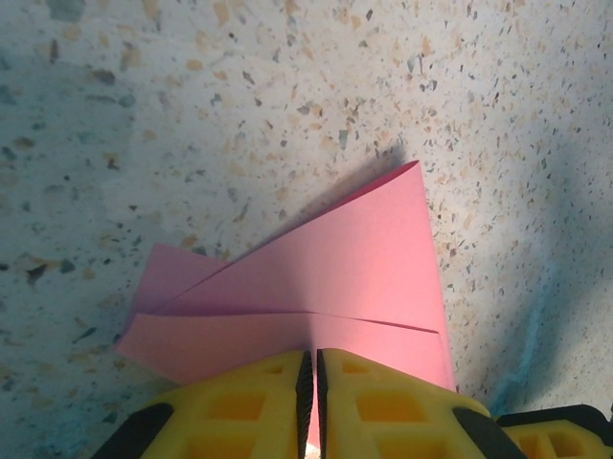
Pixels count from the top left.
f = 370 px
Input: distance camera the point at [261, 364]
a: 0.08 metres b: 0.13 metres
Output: a
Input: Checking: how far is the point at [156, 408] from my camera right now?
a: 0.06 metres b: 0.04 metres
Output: a
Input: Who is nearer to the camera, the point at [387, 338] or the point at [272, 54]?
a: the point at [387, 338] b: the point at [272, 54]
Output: b
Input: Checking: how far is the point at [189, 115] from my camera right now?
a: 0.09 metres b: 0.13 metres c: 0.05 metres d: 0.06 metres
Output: d
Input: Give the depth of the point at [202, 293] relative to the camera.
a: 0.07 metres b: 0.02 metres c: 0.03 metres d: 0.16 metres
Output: a
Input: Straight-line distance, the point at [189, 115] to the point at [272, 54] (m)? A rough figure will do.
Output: 0.02 metres
